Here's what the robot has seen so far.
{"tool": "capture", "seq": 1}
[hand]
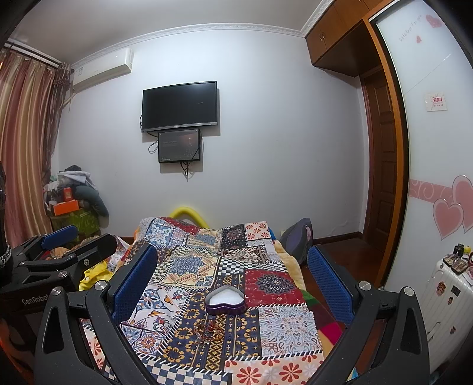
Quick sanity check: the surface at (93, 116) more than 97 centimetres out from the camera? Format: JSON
{"answer": true}

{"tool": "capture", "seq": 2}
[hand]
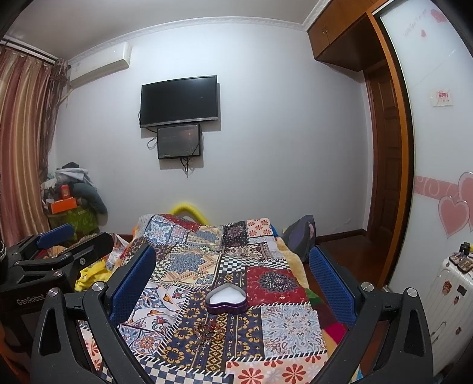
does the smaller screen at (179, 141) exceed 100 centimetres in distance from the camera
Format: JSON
{"answer": true}

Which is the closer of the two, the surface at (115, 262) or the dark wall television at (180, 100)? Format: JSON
{"answer": "surface at (115, 262)"}

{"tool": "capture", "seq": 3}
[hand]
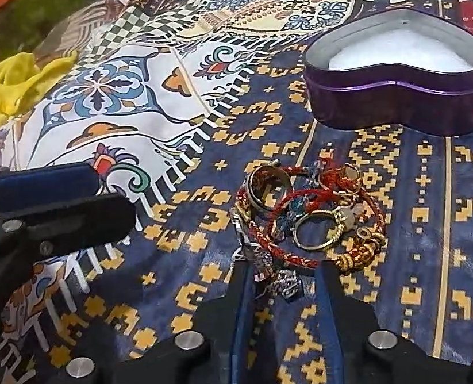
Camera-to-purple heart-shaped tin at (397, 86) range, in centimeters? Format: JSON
{"answer_cm": 15}

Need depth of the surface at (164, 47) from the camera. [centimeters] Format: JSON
{"answer_cm": 31}

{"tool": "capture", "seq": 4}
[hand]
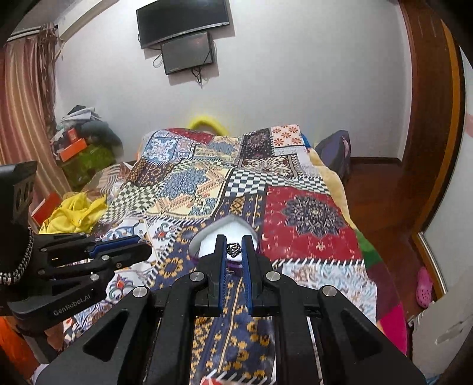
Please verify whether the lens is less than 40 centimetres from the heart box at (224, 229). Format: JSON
{"answer": true}

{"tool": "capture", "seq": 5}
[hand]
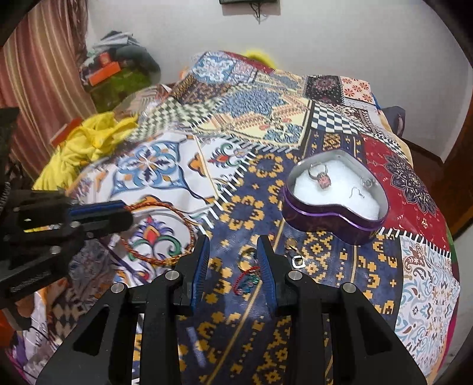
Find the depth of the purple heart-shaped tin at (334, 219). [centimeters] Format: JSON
{"answer_cm": 13}

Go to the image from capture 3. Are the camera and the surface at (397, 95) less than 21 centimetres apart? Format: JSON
{"answer": true}

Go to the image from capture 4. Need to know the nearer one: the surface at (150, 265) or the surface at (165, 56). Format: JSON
{"answer": "surface at (150, 265)"}

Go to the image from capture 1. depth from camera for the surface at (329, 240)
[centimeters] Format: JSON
{"answer_cm": 190}

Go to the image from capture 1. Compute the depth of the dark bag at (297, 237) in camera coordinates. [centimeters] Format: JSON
{"answer_cm": 157}

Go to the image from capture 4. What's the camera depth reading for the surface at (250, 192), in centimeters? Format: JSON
{"answer_cm": 38}

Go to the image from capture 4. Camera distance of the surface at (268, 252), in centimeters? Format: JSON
{"answer_cm": 25}

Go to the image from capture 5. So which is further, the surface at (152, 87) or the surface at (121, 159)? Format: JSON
{"answer": "surface at (152, 87)"}

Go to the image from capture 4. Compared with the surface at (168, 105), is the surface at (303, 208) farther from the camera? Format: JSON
{"answer": false}

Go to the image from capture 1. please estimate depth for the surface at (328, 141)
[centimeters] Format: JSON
{"answer_cm": 168}

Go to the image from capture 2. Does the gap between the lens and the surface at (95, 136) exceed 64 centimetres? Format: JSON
{"answer": true}

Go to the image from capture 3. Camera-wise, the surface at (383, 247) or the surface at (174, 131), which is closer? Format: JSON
{"answer": "surface at (383, 247)"}

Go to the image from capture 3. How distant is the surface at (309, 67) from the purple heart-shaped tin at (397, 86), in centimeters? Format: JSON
{"answer_cm": 4}

